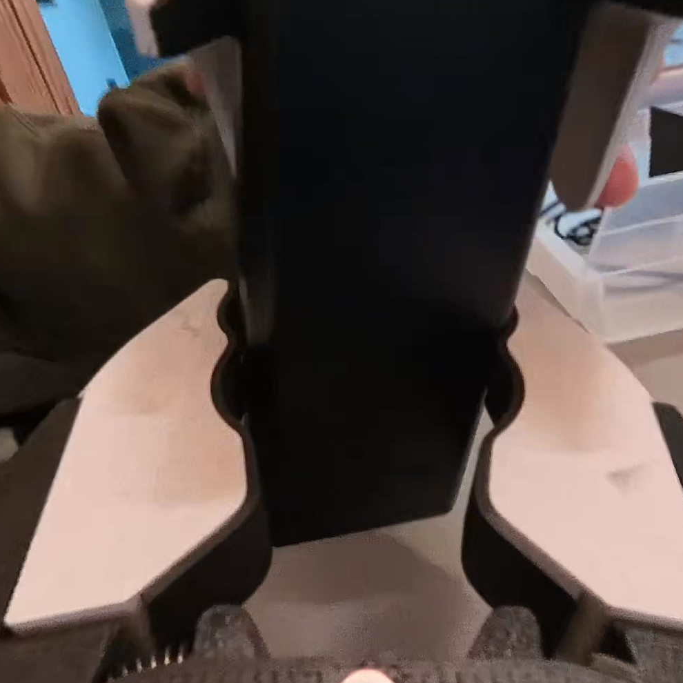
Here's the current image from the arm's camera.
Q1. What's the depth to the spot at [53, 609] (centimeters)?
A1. 6.4 cm

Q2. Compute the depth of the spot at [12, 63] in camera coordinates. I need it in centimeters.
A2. 71.4 cm

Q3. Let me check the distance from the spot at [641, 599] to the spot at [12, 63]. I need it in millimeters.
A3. 882 mm

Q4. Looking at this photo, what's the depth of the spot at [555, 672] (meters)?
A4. 0.053 m

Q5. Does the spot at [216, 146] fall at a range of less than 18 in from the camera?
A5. yes

